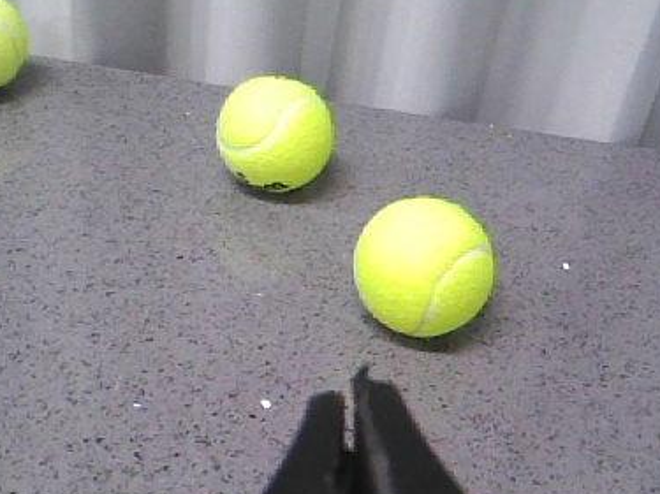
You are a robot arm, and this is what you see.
Pick the nearer of the surface at (74, 254) and the surface at (189, 401). surface at (189, 401)
Pick the nearer of the surface at (430, 139) and the surface at (23, 188). surface at (23, 188)
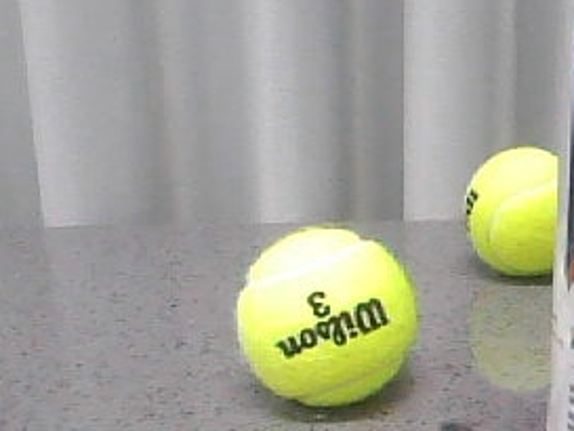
Pick the nearer of the surface at (394, 411) and the surface at (265, 207). surface at (394, 411)
Pick the nearer of the surface at (247, 68) and the surface at (379, 352). surface at (379, 352)
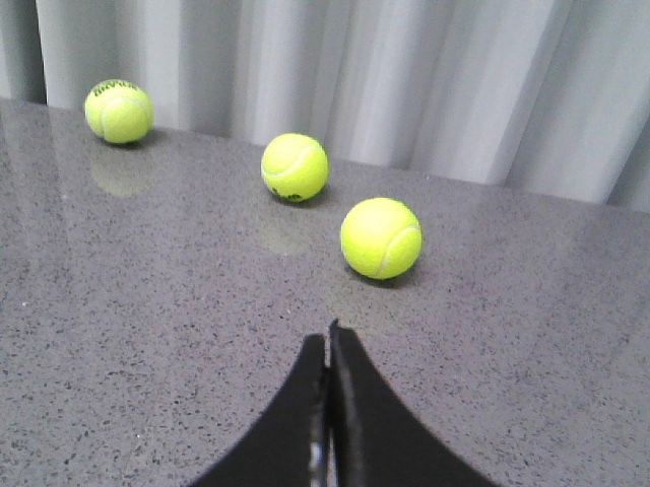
Pick the nearer of the surface at (412, 323) and the surface at (42, 181). surface at (412, 323)
Pick the nearer of the surface at (429, 282) and the surface at (553, 242). surface at (429, 282)
